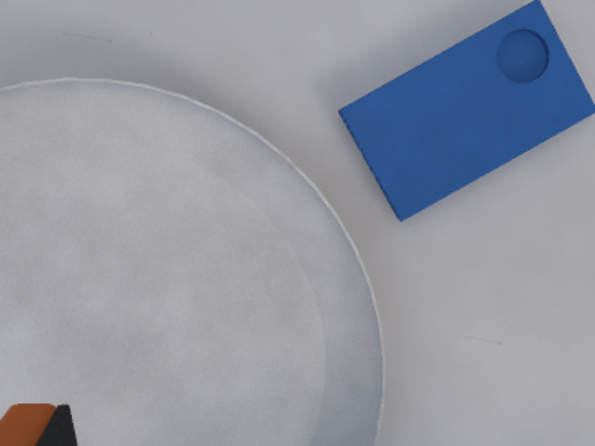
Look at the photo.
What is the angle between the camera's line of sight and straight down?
5 deg.
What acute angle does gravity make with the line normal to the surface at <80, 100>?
35 deg.
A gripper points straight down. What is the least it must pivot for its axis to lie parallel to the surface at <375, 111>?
90 deg.
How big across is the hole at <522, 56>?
0.8 in.
